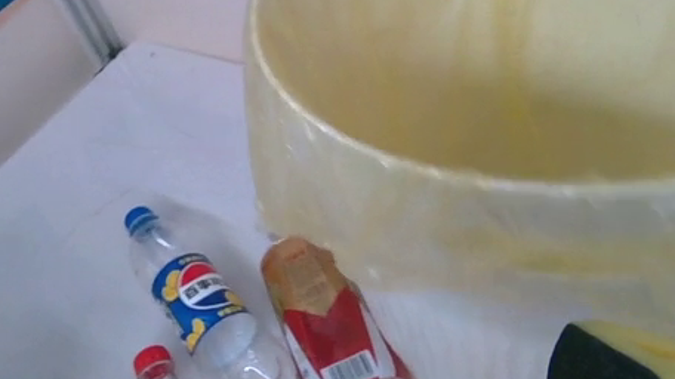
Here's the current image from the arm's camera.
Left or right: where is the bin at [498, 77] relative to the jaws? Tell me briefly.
Measured against the claw, the bin at [498, 77] lies right.
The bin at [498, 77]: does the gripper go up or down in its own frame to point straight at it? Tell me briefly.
It's down in the gripper's frame.
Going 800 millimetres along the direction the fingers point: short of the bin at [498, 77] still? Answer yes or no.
No.
